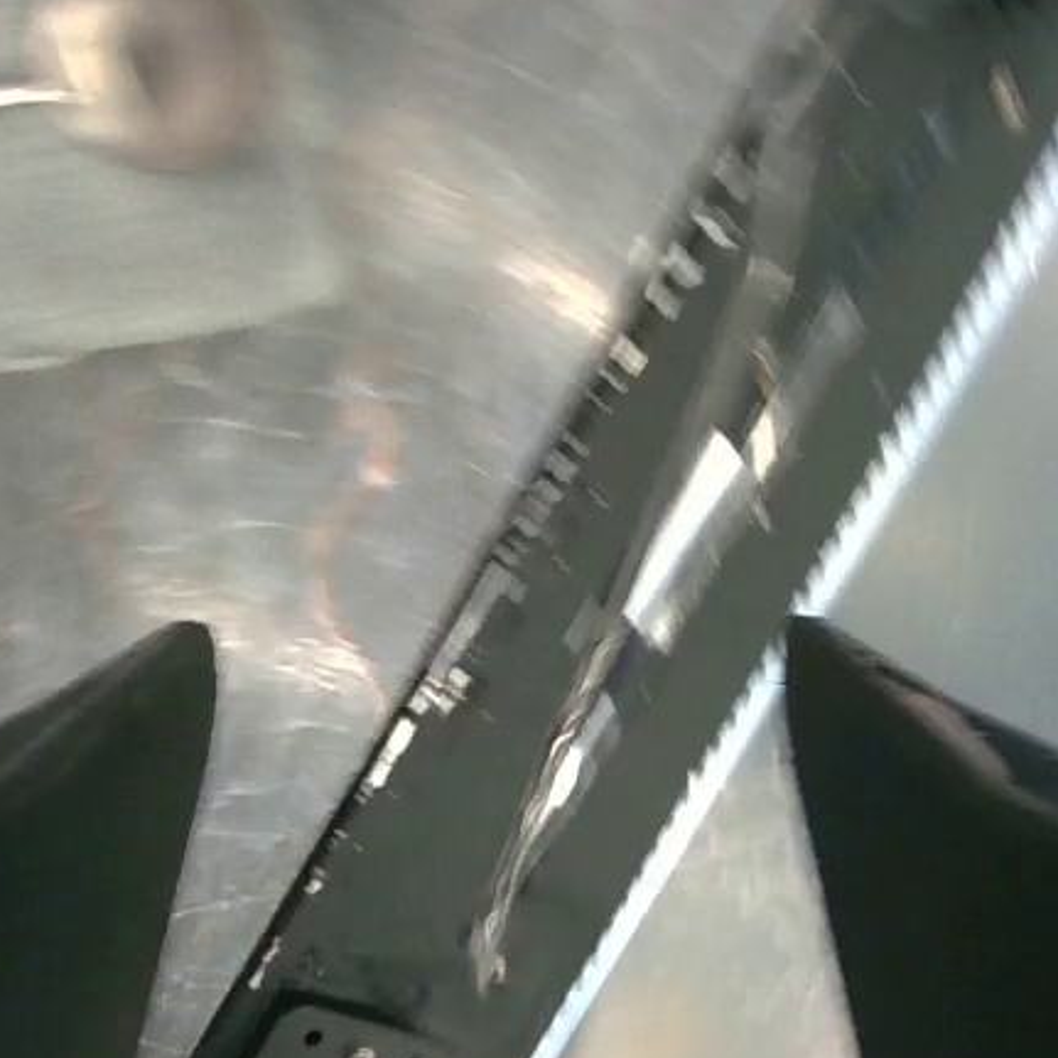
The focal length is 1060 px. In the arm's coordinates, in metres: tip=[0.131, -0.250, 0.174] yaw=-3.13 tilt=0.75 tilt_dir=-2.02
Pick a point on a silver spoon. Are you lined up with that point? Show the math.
Silver spoon: pixel (148, 82)
Going straight down, the gripper lands at: (275, 450)
Offset right in the picture ~ -0.030 m
Offset up in the picture ~ 0.093 m
Picture right, in the arm's axes = (cos(yaw), sin(yaw)) = (cos(-3.13), sin(-3.13)) = (-1.000, -0.012)
Picture up, in the arm's axes = (-sin(yaw), cos(yaw)) = (0.012, -1.000)
Move = offset right * picture right + offset up * picture up = -0.030 * (-1.000, -0.012) + 0.093 * (0.012, -1.000) = (0.031, -0.093) m
Goal = tip + move = (0.131, -0.250) + (0.031, -0.093) = (0.162, -0.343) m
Length of the move = sqrt(0.031**2 + (-0.093)**2) = 0.098 m
Lined up (within 0.02 m)? 0.098 >= 0.02, so no
